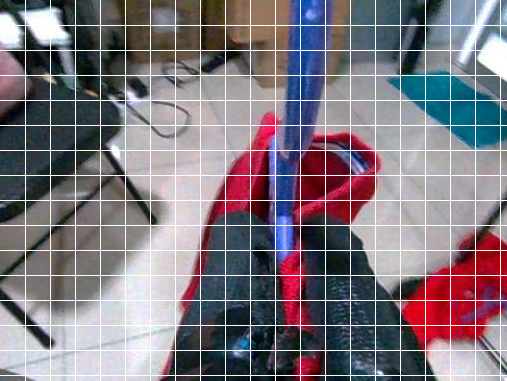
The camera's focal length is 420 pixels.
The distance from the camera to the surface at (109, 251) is 105.1 cm.
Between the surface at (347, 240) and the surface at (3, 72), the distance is 91.7 cm.
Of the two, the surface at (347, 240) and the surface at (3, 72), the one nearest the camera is the surface at (347, 240).
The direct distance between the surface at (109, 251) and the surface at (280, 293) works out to 105.5 cm.
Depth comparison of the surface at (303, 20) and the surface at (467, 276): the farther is the surface at (467, 276).
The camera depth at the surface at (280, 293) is 7.3 cm.
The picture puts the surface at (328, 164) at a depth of 12.6 cm.
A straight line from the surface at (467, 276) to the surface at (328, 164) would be 101.3 cm long.
